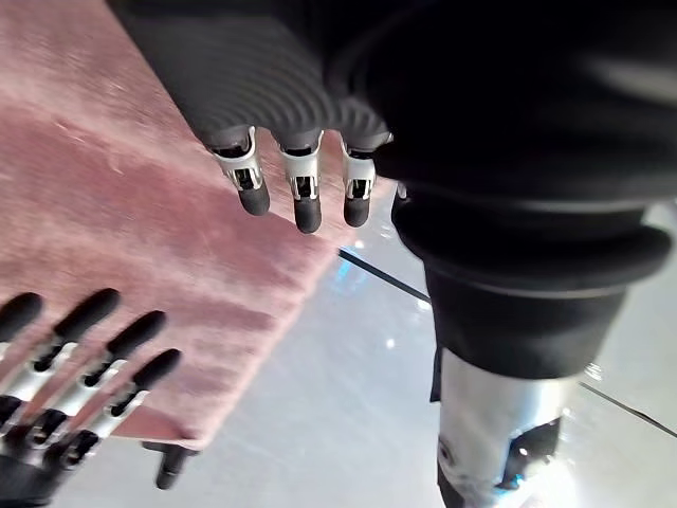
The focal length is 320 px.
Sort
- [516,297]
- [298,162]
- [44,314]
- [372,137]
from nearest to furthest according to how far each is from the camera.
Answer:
[516,297], [372,137], [298,162], [44,314]

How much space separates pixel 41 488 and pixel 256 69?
204mm

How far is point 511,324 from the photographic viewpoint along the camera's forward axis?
6.2 centimetres

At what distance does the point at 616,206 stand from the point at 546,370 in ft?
0.129

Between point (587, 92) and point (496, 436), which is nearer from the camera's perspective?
point (587, 92)

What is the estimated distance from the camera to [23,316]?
155mm

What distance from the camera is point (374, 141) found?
0.365 feet

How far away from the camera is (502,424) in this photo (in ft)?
0.278

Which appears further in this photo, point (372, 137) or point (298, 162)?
point (298, 162)

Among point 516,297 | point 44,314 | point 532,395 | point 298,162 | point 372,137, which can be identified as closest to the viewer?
point 516,297

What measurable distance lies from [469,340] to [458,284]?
0.019 meters

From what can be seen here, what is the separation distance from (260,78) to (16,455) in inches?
7.53

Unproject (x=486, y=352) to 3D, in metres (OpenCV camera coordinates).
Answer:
(0.032, 0.020, 0.073)

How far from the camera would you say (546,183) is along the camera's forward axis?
4.2 cm

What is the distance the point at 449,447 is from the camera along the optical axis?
3.85 inches

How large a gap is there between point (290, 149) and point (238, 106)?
6.5 cm

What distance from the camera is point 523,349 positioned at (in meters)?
0.065

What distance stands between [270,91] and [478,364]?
3.27 inches

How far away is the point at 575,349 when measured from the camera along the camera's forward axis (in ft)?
0.201

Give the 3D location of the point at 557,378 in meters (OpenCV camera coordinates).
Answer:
(0.045, 0.025, 0.068)

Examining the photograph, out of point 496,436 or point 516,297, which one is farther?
point 496,436

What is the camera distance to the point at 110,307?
188 millimetres

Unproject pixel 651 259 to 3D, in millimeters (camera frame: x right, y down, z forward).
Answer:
(46, -1, 48)
